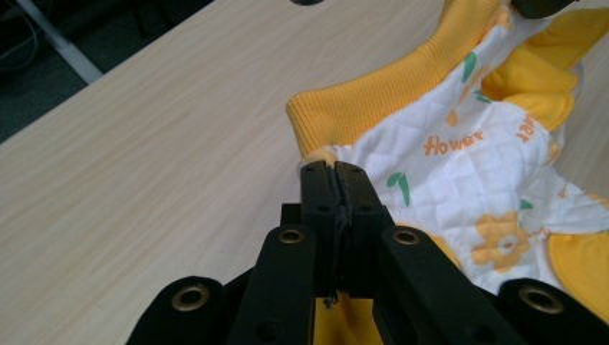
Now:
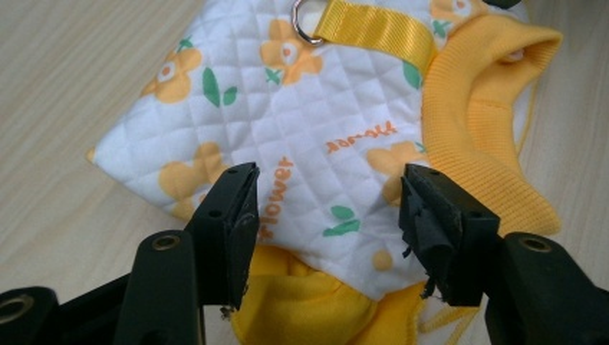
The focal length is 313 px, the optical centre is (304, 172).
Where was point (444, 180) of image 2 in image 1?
on the gripper
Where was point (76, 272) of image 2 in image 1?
out of view
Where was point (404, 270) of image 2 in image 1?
out of view
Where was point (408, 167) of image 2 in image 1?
on the gripper
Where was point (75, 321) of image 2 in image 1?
on the gripper
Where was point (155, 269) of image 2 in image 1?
on the gripper
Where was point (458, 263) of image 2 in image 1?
on the gripper
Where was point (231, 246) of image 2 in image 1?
on the gripper
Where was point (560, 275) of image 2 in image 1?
on the gripper
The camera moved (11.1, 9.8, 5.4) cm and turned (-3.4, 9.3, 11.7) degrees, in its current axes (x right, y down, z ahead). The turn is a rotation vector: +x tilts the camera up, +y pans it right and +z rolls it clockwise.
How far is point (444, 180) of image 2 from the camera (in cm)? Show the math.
In image 1: it moves with the camera, so can't triangulate
Estimated depth ≈ 8.4 cm
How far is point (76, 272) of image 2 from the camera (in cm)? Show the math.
In image 1: out of view, so can't triangulate
Estimated depth ≈ 12.9 cm
